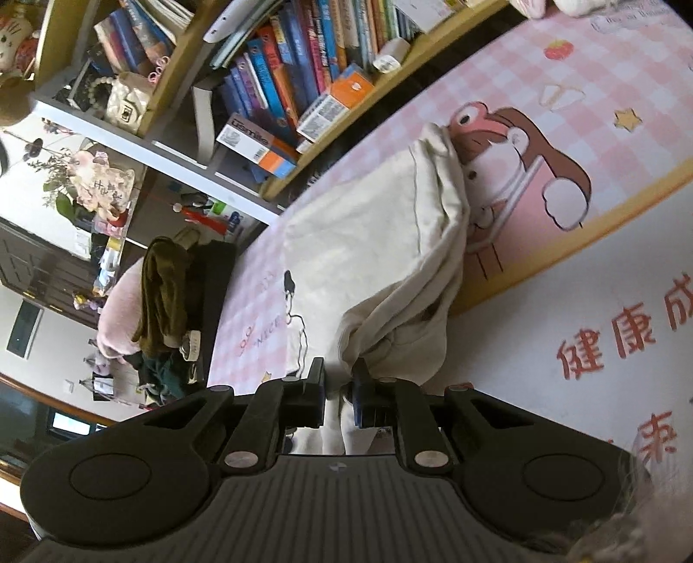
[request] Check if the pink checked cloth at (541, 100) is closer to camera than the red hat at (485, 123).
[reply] Yes.
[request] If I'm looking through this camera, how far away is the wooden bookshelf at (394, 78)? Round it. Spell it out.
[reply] Thirty-nine centimetres.
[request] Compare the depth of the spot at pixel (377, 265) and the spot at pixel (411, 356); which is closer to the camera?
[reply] The spot at pixel (411, 356).
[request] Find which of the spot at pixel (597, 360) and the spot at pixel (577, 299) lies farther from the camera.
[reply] The spot at pixel (577, 299).
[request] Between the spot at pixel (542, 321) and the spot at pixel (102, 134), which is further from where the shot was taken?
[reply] The spot at pixel (102, 134).
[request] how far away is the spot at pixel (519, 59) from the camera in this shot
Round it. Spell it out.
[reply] Twenty-five centimetres.
